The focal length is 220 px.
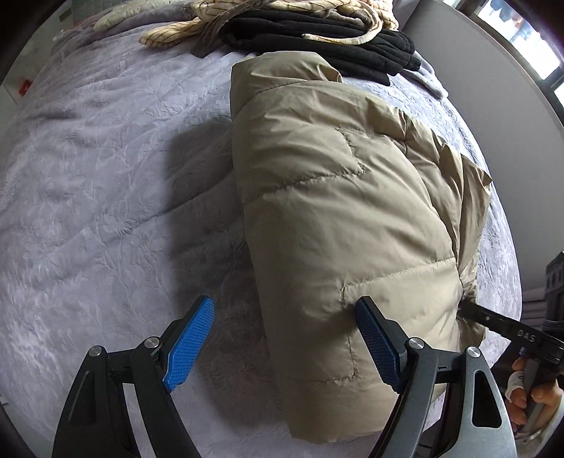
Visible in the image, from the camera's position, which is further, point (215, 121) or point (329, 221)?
point (215, 121)

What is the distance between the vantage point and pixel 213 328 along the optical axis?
0.21 metres

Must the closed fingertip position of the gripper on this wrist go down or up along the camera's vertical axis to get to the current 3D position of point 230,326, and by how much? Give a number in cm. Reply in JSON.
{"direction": "down", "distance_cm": 5.4}

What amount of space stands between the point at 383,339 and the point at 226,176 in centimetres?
23.8

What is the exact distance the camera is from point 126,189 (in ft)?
0.77

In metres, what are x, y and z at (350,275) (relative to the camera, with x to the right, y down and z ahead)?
(0.038, 0.019, 0.117)

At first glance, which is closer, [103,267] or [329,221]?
[329,221]

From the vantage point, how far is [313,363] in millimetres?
112

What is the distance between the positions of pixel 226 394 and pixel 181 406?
59mm

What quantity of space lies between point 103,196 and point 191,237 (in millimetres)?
162

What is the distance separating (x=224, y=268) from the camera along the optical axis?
0.749 feet

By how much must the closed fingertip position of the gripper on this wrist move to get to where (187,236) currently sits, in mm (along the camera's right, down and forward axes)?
(-109, -40, 101)

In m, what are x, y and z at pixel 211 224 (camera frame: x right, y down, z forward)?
(-0.081, -0.018, 0.238)

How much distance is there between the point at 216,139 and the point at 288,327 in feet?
0.82

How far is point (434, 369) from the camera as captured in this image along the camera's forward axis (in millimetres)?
52

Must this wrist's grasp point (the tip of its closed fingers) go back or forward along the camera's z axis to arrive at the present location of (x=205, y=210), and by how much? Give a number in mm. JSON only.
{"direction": "forward", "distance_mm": 111}

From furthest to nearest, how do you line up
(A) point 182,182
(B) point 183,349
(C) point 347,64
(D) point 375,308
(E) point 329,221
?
1. (C) point 347,64
2. (A) point 182,182
3. (E) point 329,221
4. (D) point 375,308
5. (B) point 183,349

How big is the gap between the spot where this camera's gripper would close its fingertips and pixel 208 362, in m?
0.14

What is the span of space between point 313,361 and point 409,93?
544mm

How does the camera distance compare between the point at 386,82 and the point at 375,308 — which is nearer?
the point at 375,308

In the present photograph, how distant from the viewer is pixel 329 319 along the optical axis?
113 millimetres

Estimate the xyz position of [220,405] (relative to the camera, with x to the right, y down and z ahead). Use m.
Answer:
(-0.068, 0.179, 0.180)

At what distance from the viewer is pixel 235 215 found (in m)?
0.24

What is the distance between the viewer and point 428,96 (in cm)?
36.4

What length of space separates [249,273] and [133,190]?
0.19 meters

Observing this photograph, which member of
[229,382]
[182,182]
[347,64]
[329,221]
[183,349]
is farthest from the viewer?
[347,64]

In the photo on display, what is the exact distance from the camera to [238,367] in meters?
0.20
